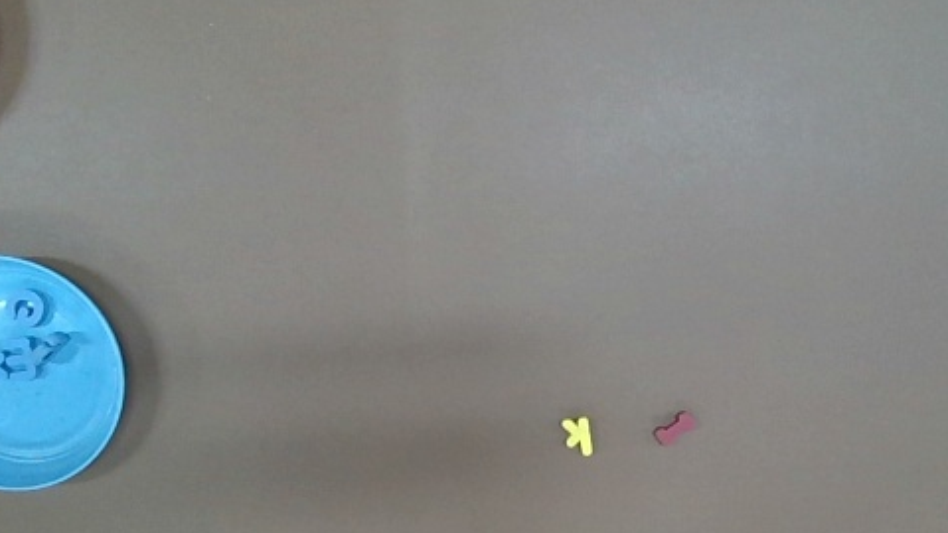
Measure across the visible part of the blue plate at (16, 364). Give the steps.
Actual size ≈ 19.5 cm
Opposite edges: (16, 259), (16, 488)
Apparent size = 488 − 259 = 229 px
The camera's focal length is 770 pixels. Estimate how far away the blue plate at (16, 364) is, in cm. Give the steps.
Depth = focal length × actual size / apparent size = 770 × 19.5 / 229 = 65.6 cm
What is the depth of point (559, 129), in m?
0.615
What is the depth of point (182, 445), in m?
0.660
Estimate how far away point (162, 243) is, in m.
0.632
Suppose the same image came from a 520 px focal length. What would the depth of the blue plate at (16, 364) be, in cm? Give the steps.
Depth = focal length × actual size / apparent size = 520 × 19.5 / 229 = 44.3 cm
